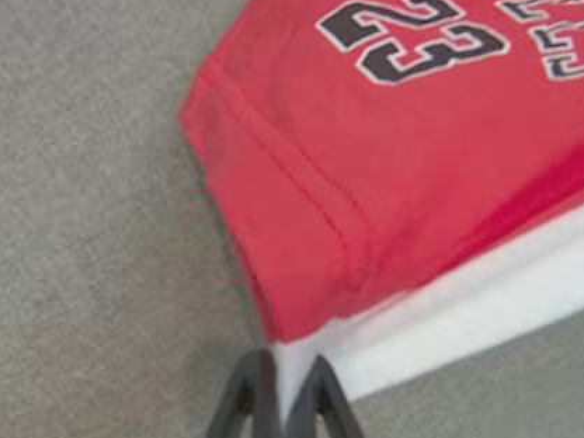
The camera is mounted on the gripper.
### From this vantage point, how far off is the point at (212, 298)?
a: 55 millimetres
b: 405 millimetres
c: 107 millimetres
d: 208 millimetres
d

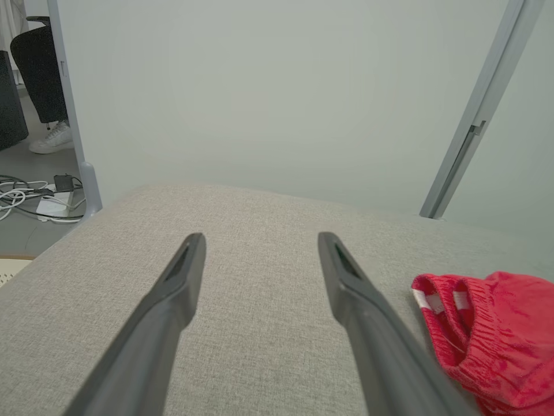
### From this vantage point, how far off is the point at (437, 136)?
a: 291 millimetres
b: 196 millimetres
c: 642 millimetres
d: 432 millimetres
c

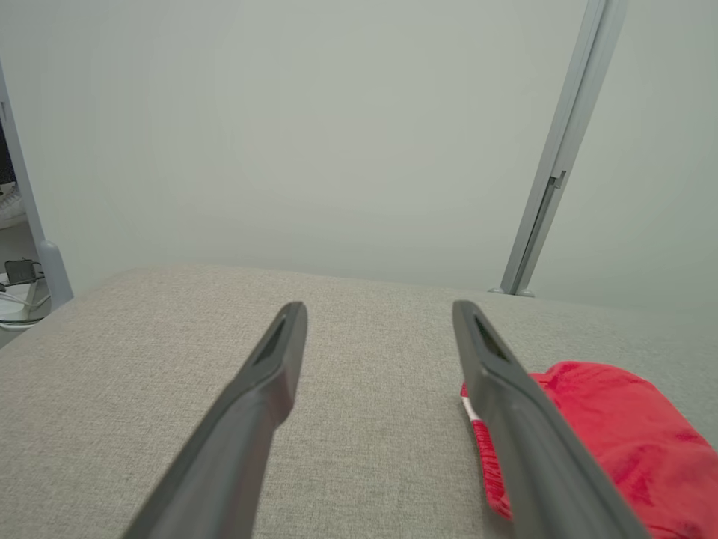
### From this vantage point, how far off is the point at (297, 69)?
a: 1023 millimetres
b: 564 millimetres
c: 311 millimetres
b

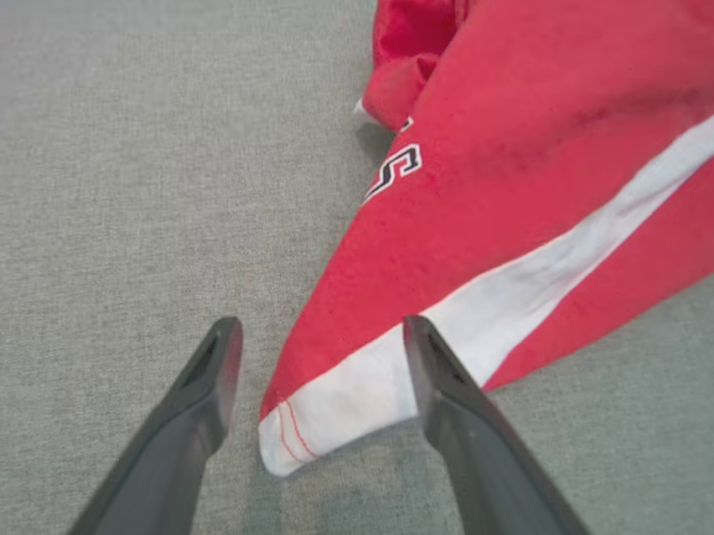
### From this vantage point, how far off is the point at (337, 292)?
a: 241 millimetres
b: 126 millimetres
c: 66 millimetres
b

